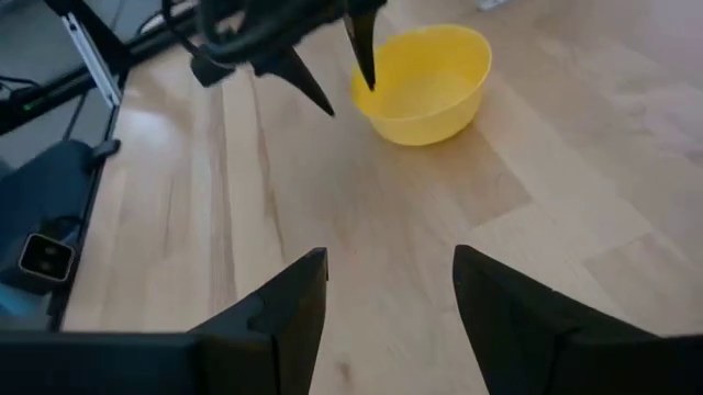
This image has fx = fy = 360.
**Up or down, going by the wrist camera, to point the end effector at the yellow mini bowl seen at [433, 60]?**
up

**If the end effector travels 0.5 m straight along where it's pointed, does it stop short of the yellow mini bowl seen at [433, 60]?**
no

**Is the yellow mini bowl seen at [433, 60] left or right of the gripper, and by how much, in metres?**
0.065 m to the right

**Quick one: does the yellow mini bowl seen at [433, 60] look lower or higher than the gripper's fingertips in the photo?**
higher

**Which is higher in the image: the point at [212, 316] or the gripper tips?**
the gripper tips

